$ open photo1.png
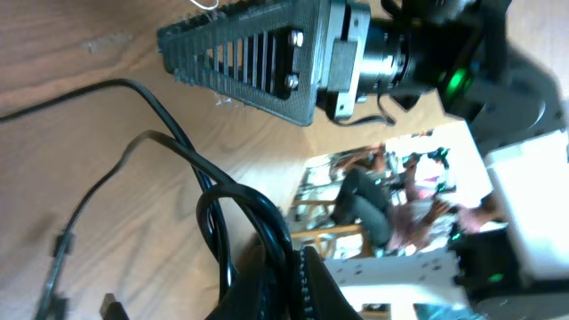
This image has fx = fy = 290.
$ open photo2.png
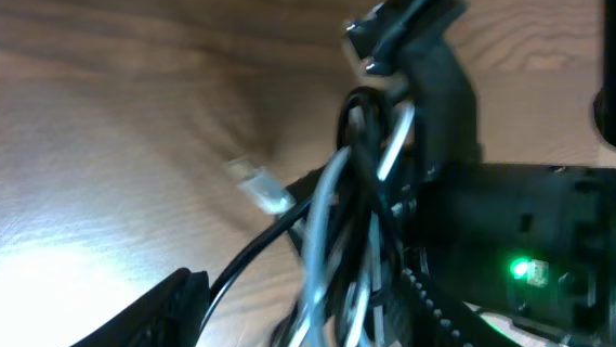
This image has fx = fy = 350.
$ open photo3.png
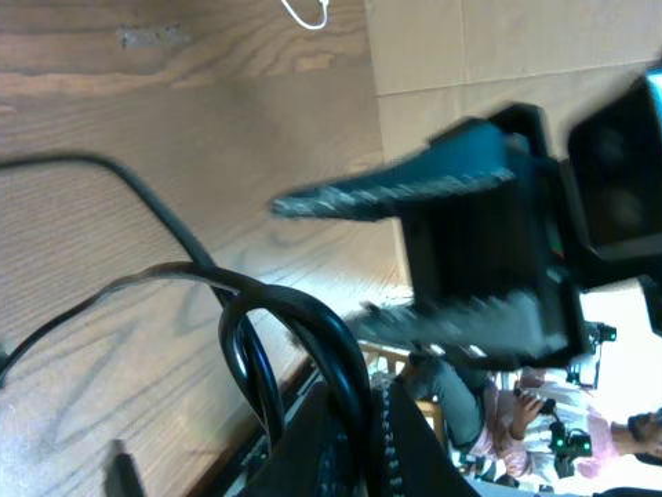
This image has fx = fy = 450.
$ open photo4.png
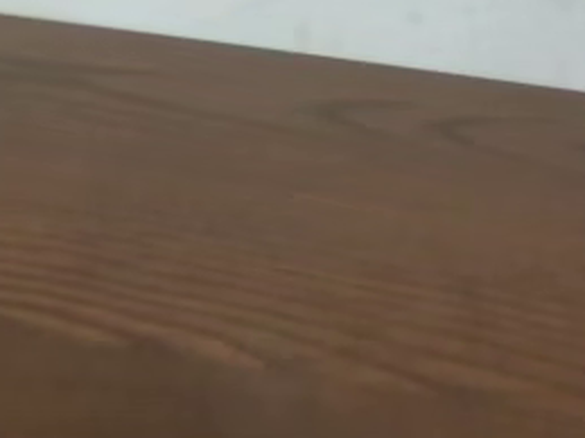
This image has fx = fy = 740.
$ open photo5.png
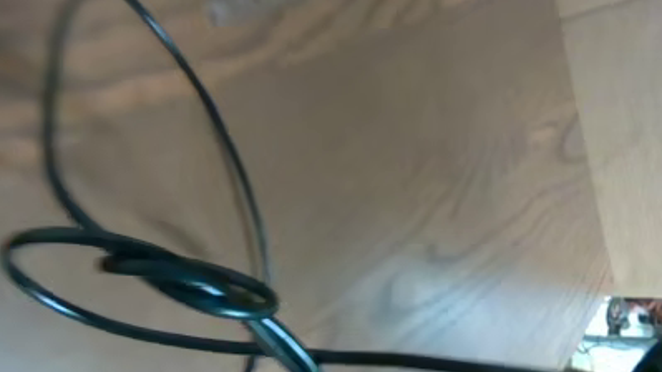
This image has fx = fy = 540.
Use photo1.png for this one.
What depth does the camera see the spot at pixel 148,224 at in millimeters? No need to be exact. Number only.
391
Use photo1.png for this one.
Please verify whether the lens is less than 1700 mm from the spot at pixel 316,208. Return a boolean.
False
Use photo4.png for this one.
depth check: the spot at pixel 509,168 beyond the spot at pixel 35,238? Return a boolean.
True
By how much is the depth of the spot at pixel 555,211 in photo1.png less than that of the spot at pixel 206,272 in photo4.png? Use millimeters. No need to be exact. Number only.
121
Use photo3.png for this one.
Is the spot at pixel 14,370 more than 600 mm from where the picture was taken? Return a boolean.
False
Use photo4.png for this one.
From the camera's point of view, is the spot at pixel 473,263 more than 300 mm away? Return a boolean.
True
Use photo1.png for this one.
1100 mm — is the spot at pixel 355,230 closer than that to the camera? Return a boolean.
False
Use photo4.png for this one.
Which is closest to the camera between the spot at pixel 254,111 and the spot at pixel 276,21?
spot at pixel 254,111
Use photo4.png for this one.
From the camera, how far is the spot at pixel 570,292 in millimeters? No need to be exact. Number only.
386
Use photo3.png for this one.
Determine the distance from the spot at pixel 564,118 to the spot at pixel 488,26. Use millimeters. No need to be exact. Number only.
199
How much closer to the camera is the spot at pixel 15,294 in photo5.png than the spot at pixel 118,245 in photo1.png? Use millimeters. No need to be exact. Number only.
117
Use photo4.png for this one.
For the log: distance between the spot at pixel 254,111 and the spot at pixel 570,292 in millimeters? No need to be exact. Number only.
245
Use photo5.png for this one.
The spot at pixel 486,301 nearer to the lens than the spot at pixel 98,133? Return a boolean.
False
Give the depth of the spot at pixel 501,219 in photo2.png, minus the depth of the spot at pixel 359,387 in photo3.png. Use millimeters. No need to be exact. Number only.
29
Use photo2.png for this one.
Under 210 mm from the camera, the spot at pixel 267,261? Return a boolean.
False
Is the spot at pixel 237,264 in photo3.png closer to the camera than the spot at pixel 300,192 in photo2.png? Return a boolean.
False
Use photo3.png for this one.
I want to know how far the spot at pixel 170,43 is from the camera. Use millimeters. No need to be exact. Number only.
422
